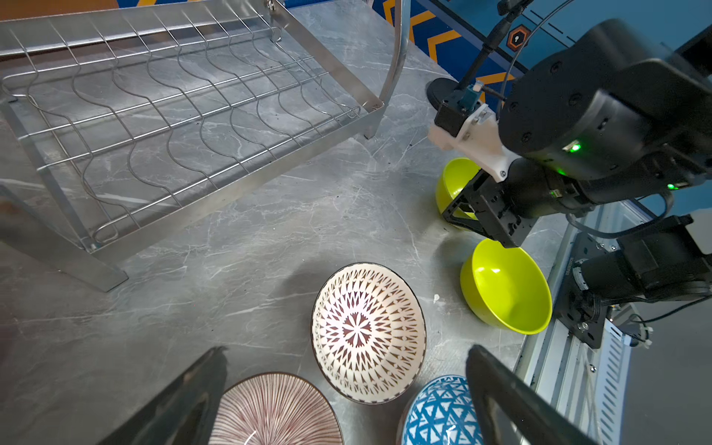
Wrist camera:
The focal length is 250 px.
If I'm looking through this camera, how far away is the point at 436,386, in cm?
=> 22.2
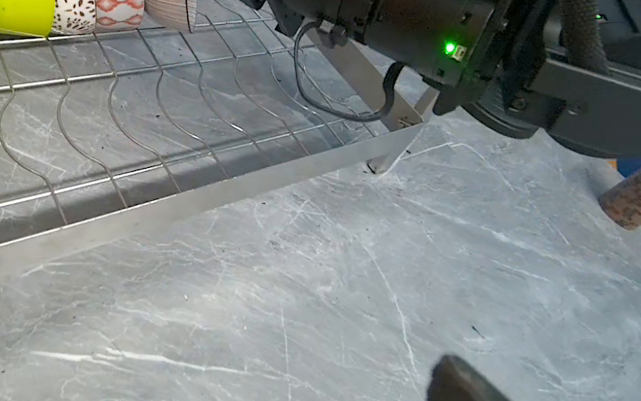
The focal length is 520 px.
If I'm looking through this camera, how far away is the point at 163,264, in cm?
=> 33.7
